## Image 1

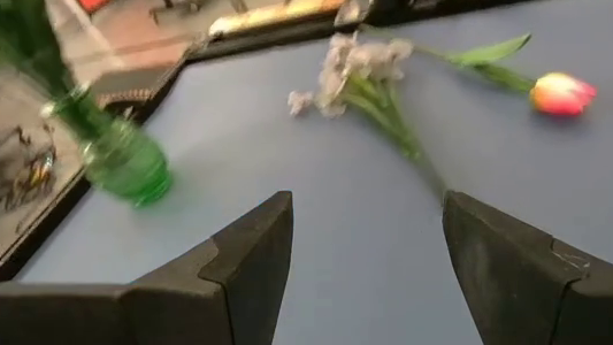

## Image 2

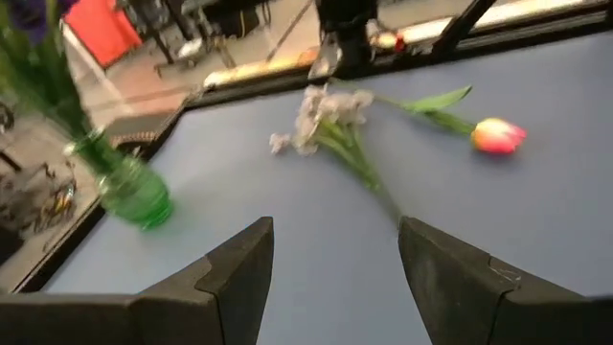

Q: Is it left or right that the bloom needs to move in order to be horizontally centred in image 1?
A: left
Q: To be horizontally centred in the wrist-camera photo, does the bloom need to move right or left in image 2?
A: left
